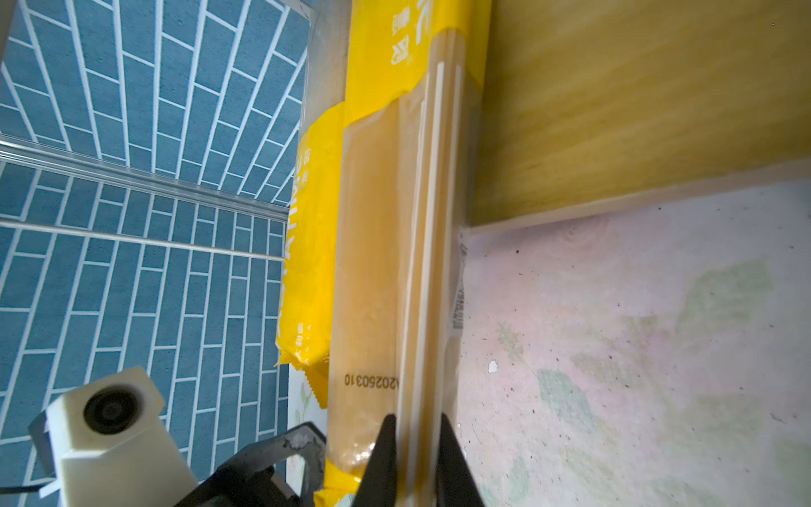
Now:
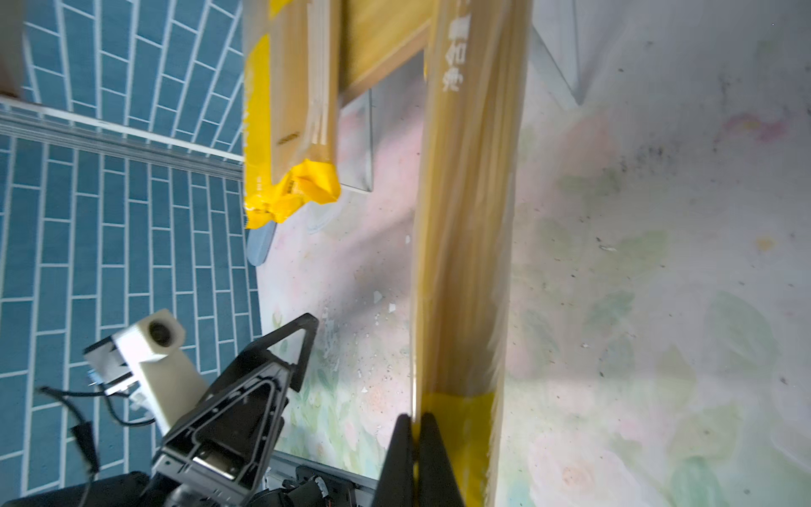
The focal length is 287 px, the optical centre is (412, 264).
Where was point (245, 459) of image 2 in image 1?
moved
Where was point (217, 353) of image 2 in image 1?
[238, 417]
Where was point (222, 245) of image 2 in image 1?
[258, 293]
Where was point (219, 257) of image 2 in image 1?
[254, 306]
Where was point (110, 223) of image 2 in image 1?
[149, 267]
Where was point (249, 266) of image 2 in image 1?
hidden
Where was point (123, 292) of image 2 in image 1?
[149, 345]
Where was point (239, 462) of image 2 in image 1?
moved
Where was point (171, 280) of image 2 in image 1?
[201, 331]
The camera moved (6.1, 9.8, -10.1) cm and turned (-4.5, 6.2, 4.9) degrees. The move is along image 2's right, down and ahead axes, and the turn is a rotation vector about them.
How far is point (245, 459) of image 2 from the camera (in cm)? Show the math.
Same point in image 1: it moved, so can't triangulate
Depth ~ 18.0 cm
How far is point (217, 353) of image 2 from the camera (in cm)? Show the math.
Same point in image 1: (238, 417)
Lens distortion: small, but non-square pixels can throw off triangulation
Depth ~ 72.4 cm
